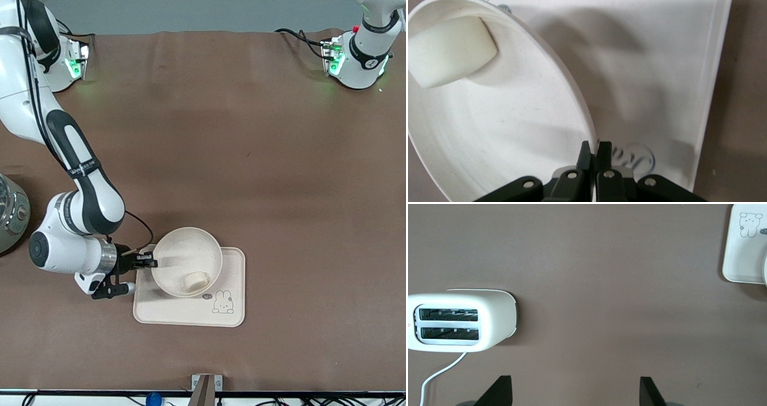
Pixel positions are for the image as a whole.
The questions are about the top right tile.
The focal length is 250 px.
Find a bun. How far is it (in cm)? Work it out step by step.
Position in the image: (448, 51)
Endpoints: (435, 24), (462, 78)
Apparent size = √((462 - 435)² + (78 - 24)²) = 60 px
Actual size ≈ 4.0 cm
Depth = focal length × actual size / apparent size = 250 × 4.0 / 60 = 16.7 cm
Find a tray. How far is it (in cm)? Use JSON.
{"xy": [663, 4], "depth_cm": 15.9}
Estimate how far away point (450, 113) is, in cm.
22.6
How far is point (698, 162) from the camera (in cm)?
16.2
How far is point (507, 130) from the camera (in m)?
0.212
